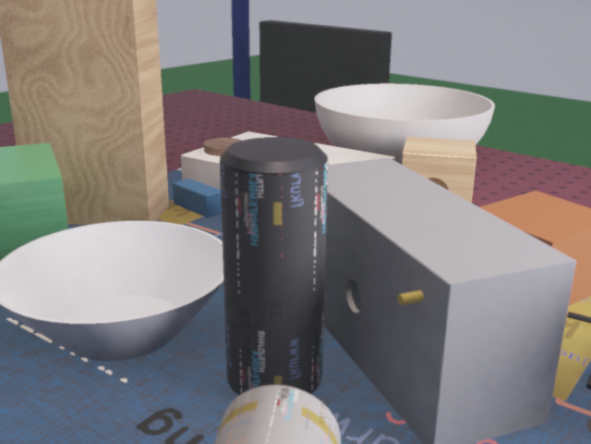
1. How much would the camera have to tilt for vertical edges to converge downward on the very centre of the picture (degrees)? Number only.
68
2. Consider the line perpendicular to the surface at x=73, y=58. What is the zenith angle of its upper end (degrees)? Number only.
90
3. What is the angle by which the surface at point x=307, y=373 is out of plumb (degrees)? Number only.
0
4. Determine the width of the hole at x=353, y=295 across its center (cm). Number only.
2
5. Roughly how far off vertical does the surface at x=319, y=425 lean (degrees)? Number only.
46
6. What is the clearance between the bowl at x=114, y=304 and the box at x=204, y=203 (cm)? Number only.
13
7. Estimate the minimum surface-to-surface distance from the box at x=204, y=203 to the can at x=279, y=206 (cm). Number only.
23
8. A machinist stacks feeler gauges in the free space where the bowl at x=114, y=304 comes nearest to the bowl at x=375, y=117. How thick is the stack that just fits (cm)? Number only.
26
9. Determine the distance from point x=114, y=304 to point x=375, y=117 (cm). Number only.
33
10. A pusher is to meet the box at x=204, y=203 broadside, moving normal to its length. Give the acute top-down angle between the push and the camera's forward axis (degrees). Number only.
45
